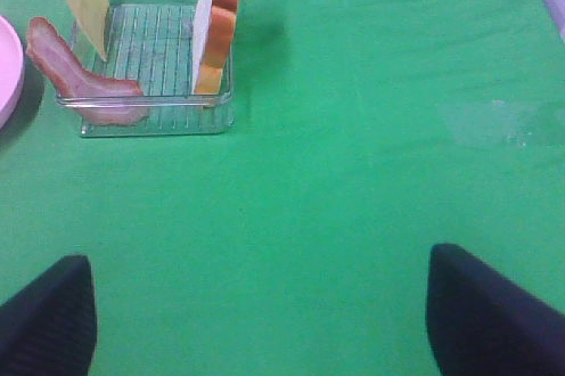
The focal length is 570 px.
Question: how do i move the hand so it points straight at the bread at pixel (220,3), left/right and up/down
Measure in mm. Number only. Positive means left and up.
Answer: 18, 19

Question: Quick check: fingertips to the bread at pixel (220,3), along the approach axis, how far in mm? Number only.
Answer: 316

